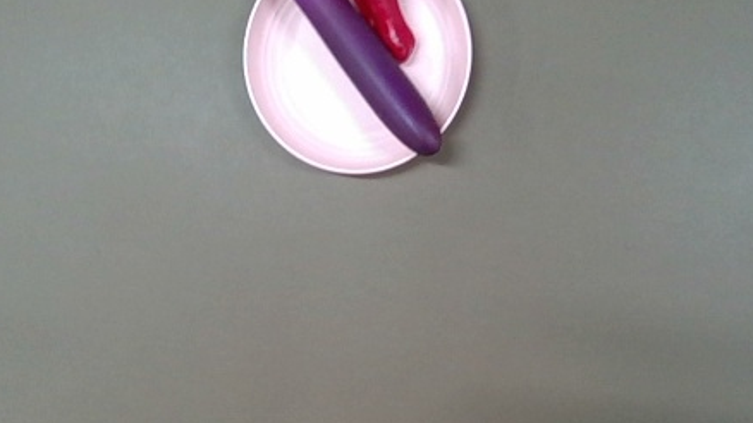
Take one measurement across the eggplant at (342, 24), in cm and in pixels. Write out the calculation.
Actual size ~ 3.8 cm
Opposite edges: (321, 40), (359, 13)
Size in pixels = sqrt((359 - 321)**2 + (40 - 13)**2) = 47 px
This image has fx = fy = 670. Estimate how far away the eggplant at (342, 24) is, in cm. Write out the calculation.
Distance = focal length * actual size / size in pixels = 670 * 3.8 / 47 = 54.2 cm
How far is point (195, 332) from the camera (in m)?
0.652
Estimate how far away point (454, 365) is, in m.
0.632
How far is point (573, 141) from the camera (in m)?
0.591
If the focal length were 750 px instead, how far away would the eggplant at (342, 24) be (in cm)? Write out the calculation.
Distance = focal length * actual size / size in pixels = 750 * 3.8 / 47 = 60.6 cm
